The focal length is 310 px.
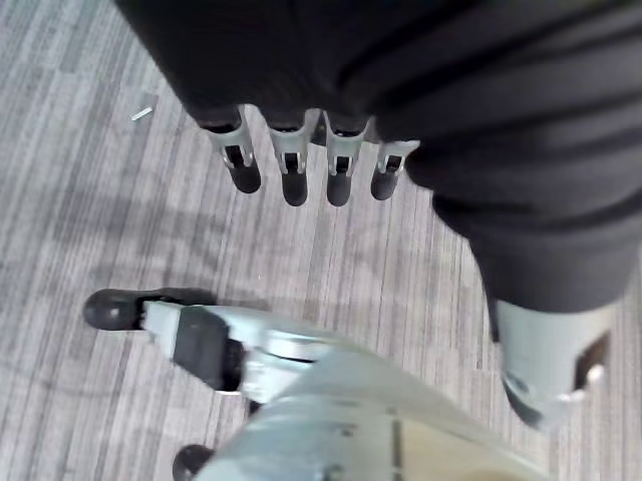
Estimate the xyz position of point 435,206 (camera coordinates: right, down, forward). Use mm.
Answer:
(27, -13, 77)

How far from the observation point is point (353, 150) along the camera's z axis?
176 mm

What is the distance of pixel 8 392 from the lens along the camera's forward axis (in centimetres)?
50.8

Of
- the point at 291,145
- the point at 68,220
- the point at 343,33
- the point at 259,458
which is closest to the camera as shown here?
the point at 343,33

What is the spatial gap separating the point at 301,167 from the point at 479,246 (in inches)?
5.10

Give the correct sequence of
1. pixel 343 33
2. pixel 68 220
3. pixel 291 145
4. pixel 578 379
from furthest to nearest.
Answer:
pixel 68 220
pixel 291 145
pixel 578 379
pixel 343 33

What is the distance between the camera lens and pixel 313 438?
0.122 m

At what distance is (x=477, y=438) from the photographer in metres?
0.127

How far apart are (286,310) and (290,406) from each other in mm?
473

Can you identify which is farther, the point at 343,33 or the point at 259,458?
the point at 259,458

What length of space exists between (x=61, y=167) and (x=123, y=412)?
44.8 centimetres

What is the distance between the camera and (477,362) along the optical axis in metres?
0.720

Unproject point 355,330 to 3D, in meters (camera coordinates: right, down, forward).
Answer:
(0.062, 0.151, 0.648)

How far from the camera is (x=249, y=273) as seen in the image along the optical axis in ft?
1.985

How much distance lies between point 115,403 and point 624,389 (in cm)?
118.4

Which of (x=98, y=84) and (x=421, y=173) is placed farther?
(x=98, y=84)

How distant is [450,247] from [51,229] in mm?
787

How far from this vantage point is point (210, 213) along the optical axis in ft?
1.970

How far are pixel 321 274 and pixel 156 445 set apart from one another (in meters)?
0.421

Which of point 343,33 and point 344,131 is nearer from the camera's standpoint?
point 343,33

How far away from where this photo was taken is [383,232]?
2.232 feet

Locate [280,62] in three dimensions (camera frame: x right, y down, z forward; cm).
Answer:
(-1.0, -4.2, 6.8)

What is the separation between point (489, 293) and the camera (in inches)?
3.05
